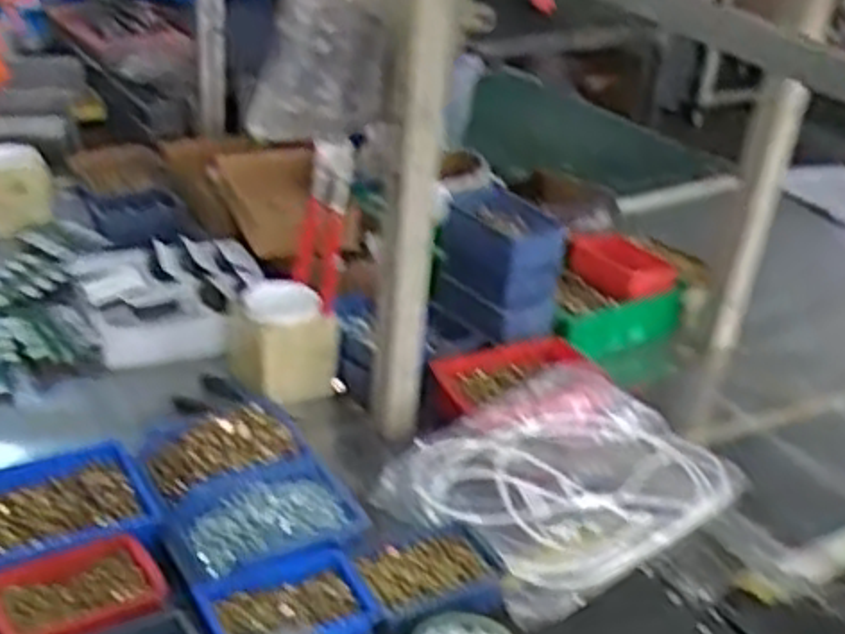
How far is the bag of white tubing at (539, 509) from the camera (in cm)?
115.3
